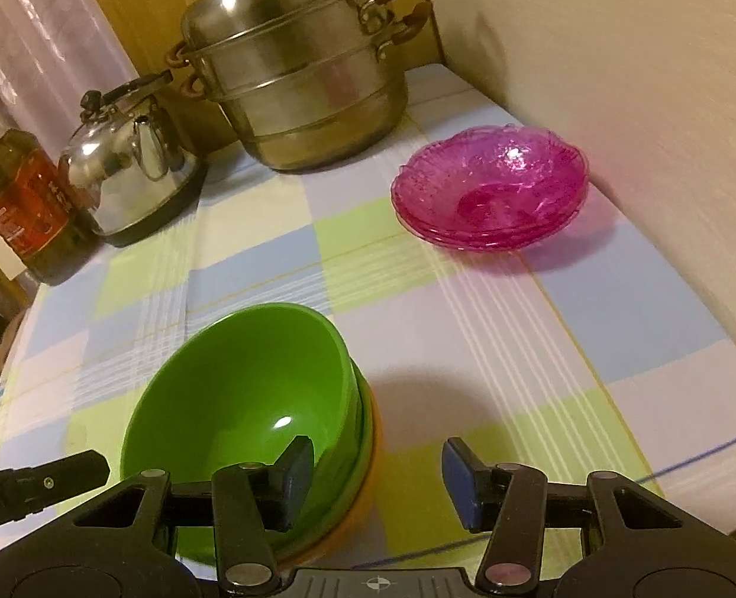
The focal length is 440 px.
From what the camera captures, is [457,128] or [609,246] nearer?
[609,246]

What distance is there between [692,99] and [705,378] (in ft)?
0.649

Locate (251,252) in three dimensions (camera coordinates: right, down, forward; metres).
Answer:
(-0.135, -0.056, 0.501)

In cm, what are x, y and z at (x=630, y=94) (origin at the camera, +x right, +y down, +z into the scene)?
(21.5, -17.4, 28.9)

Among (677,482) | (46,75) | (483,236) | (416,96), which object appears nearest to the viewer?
(677,482)

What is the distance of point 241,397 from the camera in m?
0.218

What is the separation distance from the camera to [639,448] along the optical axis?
235 mm

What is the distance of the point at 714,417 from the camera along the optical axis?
8.87 inches

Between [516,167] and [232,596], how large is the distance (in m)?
0.439

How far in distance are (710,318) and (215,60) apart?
58.0 cm

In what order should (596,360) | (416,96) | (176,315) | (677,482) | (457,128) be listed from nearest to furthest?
(677,482) < (596,360) < (176,315) < (457,128) < (416,96)

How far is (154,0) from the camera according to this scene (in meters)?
0.539

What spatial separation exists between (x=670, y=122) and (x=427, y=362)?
0.891 ft

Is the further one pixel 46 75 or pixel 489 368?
pixel 46 75

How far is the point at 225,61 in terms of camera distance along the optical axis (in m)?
0.462

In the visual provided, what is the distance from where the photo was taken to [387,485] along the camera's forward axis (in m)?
0.274

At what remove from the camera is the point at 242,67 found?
1.518 feet

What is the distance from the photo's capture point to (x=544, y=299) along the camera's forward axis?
0.336 m

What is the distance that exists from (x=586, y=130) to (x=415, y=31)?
8.94 inches

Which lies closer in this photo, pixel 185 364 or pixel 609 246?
pixel 185 364

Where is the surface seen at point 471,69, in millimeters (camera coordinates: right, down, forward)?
(162, -370, 625)

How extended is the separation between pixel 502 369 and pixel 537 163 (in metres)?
0.217

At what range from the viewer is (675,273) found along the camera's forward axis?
307 millimetres
